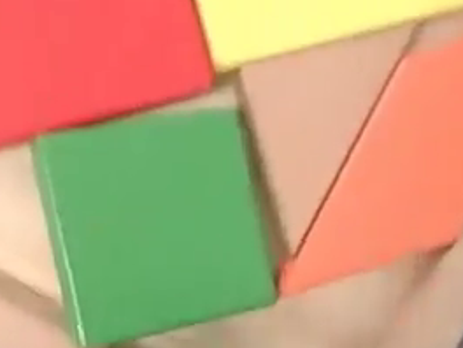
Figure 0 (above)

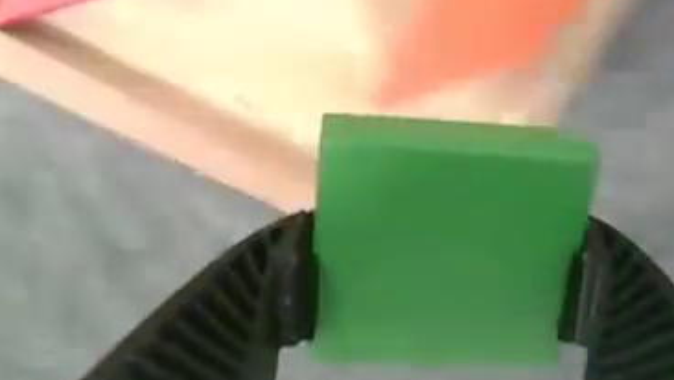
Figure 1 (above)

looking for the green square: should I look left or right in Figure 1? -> Right.
